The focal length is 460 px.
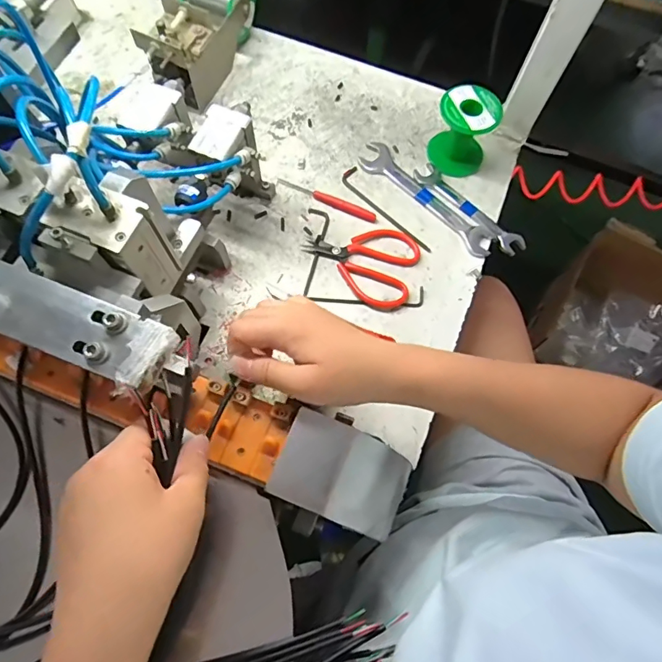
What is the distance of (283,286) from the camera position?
51.4 cm

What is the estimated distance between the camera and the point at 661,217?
136.6 cm

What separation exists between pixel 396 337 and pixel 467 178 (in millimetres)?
233

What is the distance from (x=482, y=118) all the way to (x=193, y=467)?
18.28 inches

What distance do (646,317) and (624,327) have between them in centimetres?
7.0

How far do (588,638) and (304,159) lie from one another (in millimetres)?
530

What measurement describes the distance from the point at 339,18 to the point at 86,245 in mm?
1174

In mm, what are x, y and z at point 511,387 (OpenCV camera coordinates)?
(122, 38, 312)

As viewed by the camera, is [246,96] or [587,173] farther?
[587,173]

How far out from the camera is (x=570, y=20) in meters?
0.46

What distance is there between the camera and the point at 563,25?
0.47m

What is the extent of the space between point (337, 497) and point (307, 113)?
49.0 cm

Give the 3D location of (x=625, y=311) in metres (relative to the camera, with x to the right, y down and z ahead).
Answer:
(0.664, -0.043, 1.041)

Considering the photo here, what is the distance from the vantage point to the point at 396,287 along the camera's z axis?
512 millimetres

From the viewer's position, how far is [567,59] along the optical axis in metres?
0.49

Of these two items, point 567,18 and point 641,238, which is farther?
point 641,238

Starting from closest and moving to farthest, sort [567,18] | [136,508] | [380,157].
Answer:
[136,508]
[567,18]
[380,157]

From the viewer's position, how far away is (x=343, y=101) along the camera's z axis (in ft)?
2.00

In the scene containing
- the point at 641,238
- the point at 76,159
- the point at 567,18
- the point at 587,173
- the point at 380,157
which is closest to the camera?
the point at 76,159

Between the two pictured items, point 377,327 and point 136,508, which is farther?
point 377,327

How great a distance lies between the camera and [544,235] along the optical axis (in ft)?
4.43

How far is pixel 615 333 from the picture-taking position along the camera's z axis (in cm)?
102.6

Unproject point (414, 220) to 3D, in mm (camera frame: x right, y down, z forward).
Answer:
(98, -130, 547)
